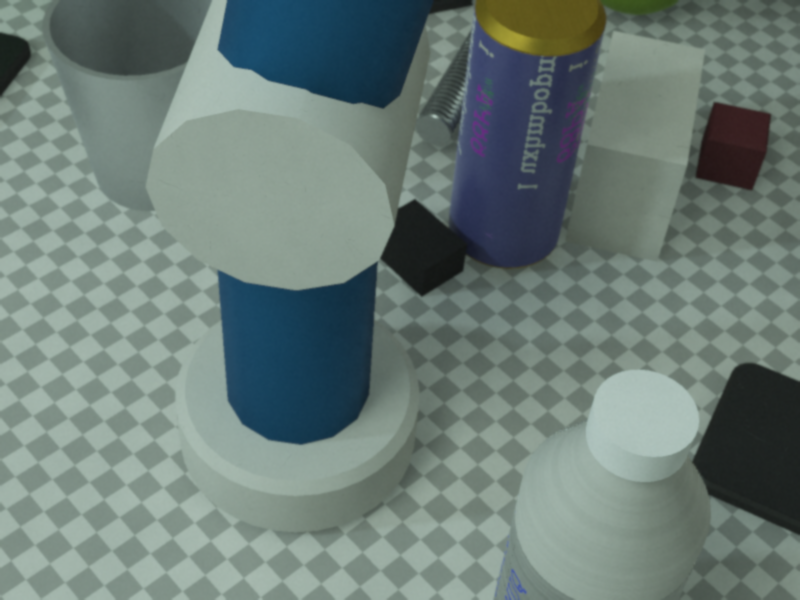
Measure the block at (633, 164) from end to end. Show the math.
True size ≈ 10.3 cm
Endpoints: (614, 251), (662, 41)
Apparent size = √((662 - 614)² + (251 - 41)²) = 215 px
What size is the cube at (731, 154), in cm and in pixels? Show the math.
True size ≈ 3.8 cm
Endpoints: (725, 184), (742, 107)
Apparent size = √((742 - 725)² + (184 - 107)²) = 79 px
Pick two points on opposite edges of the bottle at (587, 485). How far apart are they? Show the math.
True size ≈ 5.5 cm
Endpoints: (521, 485), (704, 485)
Apparent size = 704 - 521 = 183 px
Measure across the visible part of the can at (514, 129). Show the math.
True size ≈ 5.1 cm
Endpoints: (460, 123), (580, 138)
Apparent size = √((580 - 460)² + (138 - 123)²) = 121 px
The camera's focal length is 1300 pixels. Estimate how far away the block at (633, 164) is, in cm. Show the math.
Distance = focal length · true size / apparent size = 1300 · 10.3 / 215 = 62.3 cm
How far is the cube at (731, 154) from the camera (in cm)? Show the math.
Distance = focal length · true size / apparent size = 1300 · 3.8 / 79 = 62.5 cm
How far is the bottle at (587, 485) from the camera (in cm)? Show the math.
Distance = focal length · true size / apparent size = 1300 · 5.5 / 183 = 39.1 cm
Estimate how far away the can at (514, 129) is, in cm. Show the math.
Distance = focal length · true size / apparent size = 1300 · 5.1 / 121 = 54.8 cm
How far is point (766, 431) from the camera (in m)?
0.544
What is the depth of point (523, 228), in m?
0.580
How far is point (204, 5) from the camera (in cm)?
58.6
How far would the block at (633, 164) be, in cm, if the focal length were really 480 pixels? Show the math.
Distance = focal length · true size / apparent size = 480 · 10.3 / 215 = 23.0 cm
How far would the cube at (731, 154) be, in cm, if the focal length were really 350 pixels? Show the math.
Distance = focal length · true size / apparent size = 350 · 3.8 / 79 = 16.8 cm
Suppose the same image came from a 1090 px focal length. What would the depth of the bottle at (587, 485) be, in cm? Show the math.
Distance = focal length · true size / apparent size = 1090 · 5.5 / 183 = 32.8 cm
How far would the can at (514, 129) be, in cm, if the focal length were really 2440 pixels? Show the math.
Distance = focal length · true size / apparent size = 2440 · 5.1 / 121 = 102.8 cm
